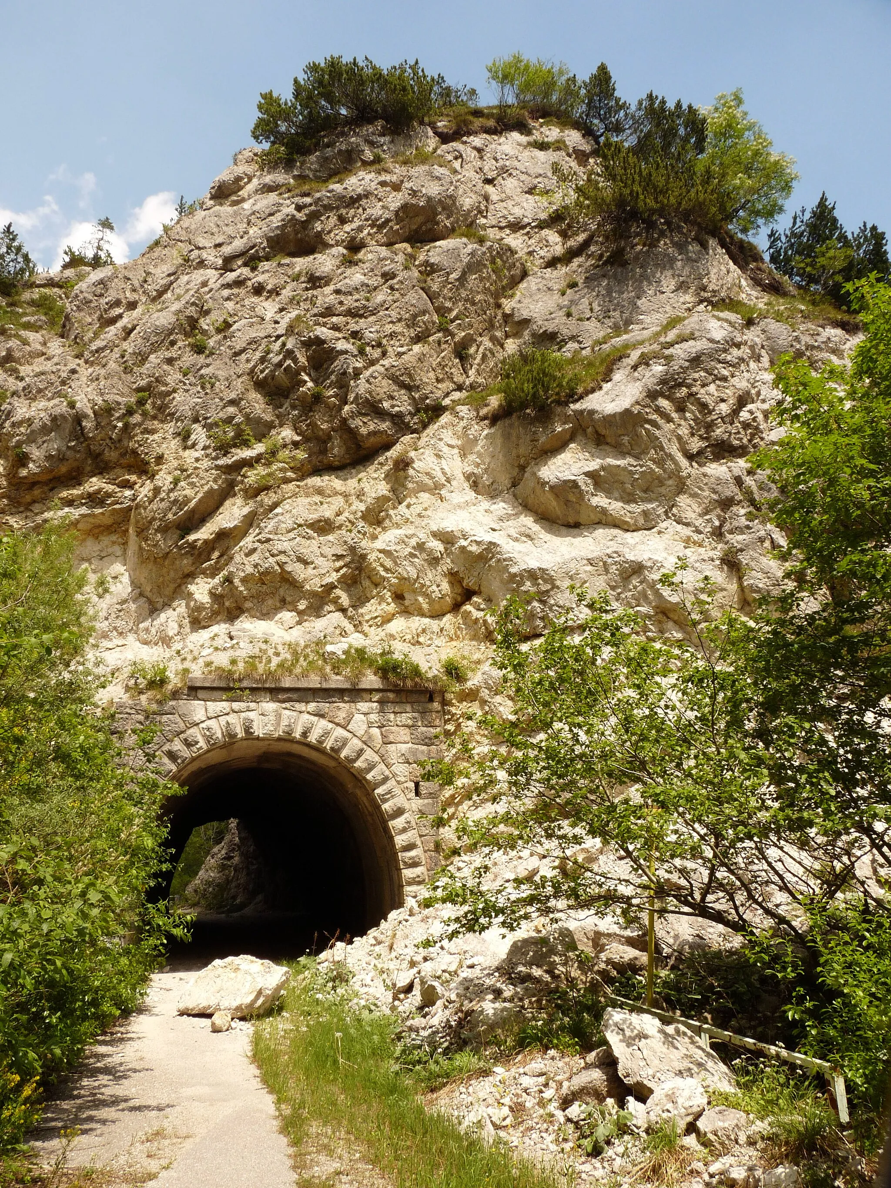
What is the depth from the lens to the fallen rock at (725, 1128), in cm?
491.0
